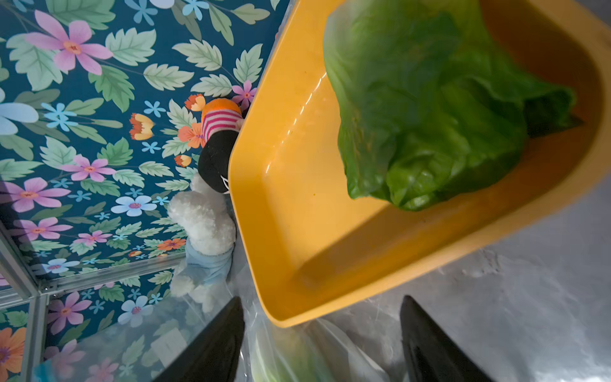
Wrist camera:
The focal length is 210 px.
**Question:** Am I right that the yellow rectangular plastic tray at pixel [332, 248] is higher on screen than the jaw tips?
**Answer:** yes

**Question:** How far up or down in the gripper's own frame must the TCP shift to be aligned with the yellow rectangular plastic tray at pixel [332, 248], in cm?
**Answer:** 10.8 centimetres down

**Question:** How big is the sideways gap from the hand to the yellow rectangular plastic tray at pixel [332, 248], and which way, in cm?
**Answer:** 2.0 centimetres to the right

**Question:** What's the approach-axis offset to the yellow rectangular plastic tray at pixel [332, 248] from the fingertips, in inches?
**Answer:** 6.2 inches

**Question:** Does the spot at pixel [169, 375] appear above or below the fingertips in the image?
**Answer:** below

